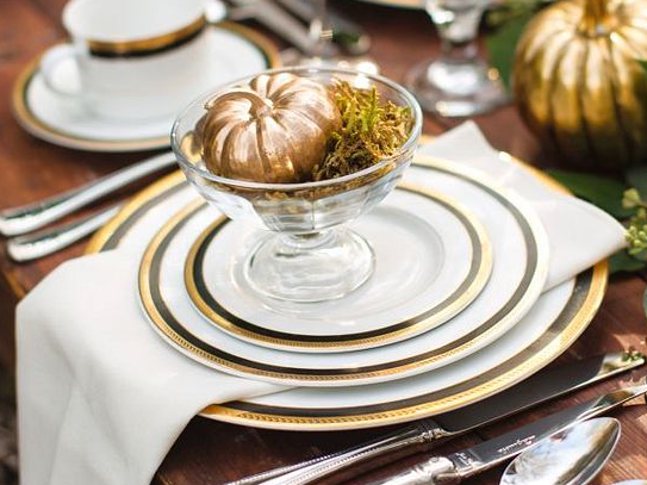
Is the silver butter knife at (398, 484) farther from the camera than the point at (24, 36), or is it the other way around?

point at (24, 36)

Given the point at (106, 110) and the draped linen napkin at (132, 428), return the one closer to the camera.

draped linen napkin at (132, 428)

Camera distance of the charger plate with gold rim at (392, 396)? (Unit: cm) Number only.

99.1

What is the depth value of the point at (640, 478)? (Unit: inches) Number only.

38.0

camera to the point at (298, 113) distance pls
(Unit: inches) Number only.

40.9

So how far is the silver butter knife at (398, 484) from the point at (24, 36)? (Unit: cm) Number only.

61.0

